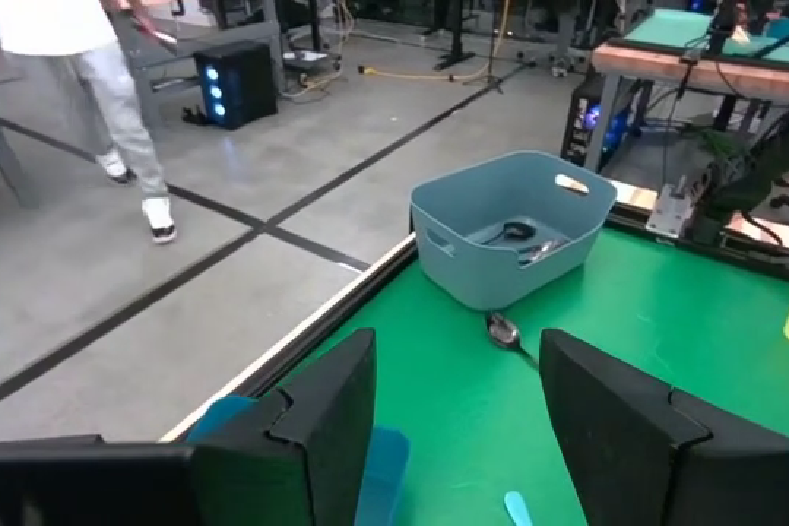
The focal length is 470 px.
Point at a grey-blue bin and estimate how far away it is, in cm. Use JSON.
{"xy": [506, 189], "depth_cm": 75.7}
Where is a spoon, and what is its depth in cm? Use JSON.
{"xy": [503, 330], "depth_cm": 57.1}
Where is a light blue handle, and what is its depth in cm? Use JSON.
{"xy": [516, 504], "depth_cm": 41.6}
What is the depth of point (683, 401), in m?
0.070
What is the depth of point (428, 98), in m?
3.668
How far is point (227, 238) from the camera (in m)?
2.167
